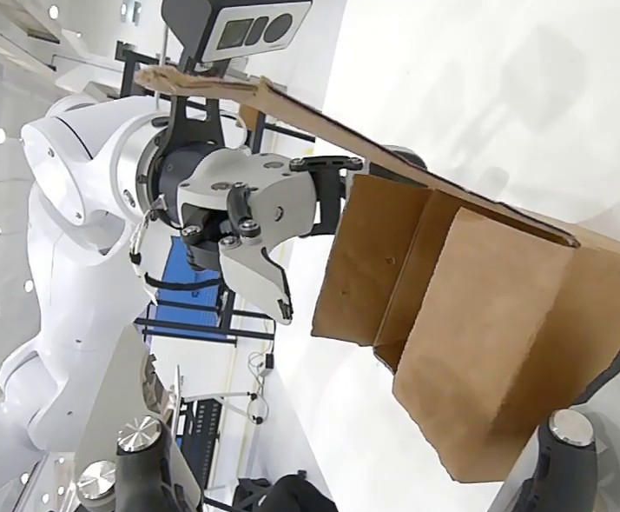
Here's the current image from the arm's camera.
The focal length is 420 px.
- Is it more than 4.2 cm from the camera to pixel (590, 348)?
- yes
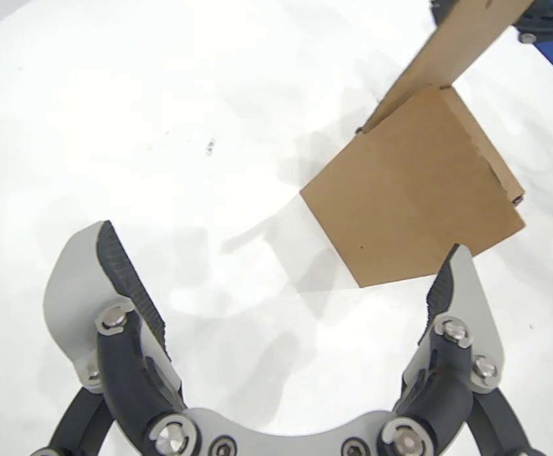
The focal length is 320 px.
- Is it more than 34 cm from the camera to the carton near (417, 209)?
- no
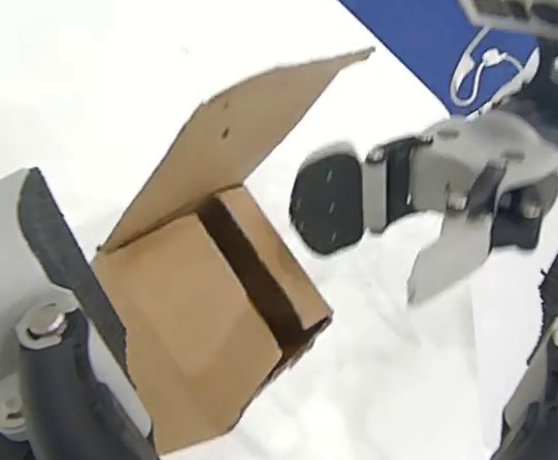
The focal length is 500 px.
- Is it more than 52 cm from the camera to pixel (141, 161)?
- no
